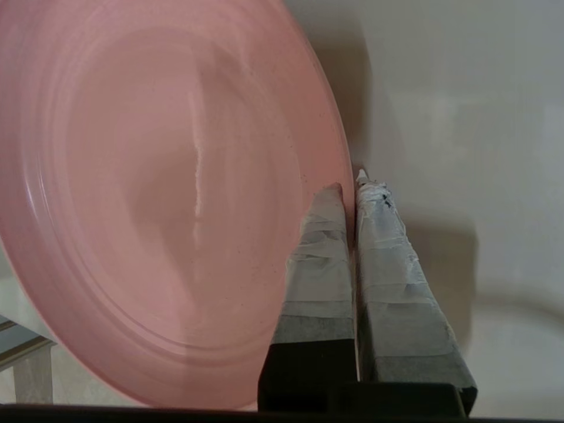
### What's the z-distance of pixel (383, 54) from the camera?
Roughly 0.151 m.

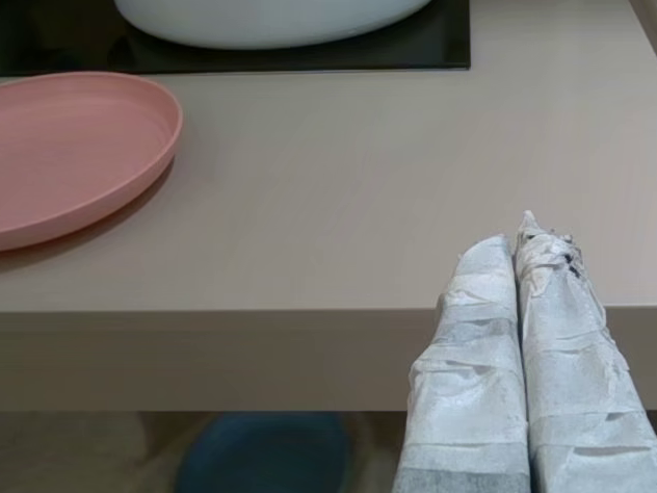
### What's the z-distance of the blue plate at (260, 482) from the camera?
Roughly 0.750 m.

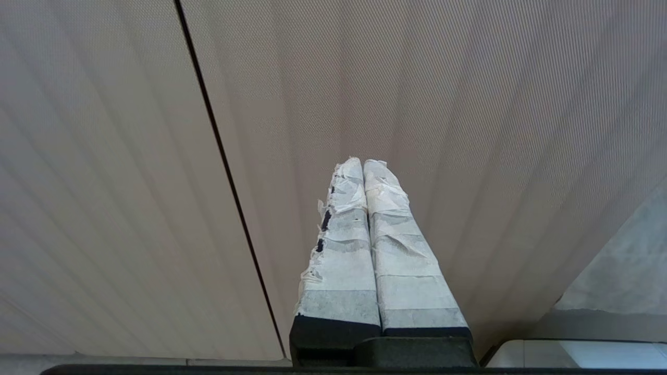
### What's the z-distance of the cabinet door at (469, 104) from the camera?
Roughly 0.238 m.

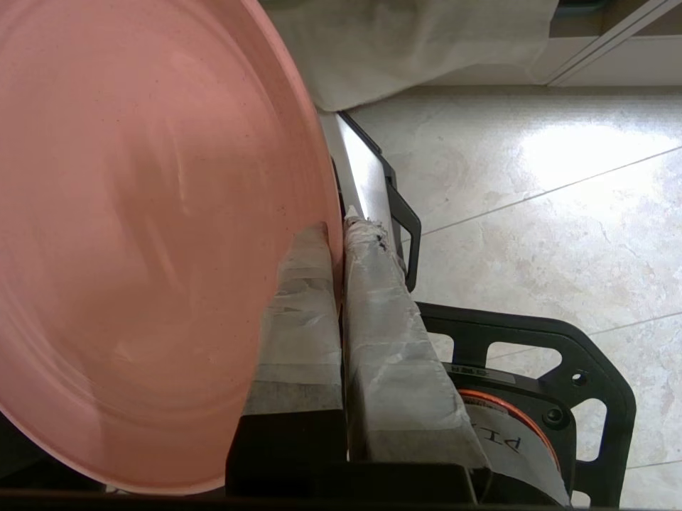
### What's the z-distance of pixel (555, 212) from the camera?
Roughly 0.985 m.

